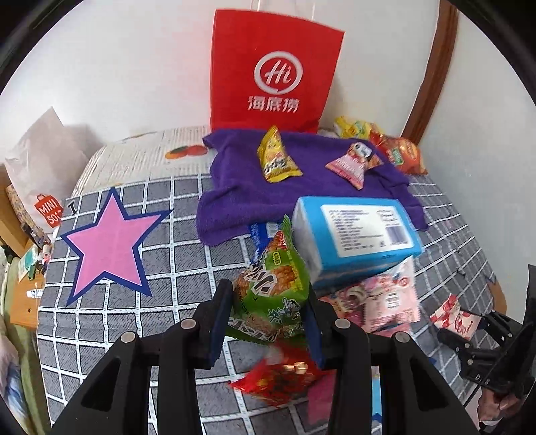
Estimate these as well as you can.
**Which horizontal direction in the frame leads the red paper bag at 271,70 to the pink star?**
left

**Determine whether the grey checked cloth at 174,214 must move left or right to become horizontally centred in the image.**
right

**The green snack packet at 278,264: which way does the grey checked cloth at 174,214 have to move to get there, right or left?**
right

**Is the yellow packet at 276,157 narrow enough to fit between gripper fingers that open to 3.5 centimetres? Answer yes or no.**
no

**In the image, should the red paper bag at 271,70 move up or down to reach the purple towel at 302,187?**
down

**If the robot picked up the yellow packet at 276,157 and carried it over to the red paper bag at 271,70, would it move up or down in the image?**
up

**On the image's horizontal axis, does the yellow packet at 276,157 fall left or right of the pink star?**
right

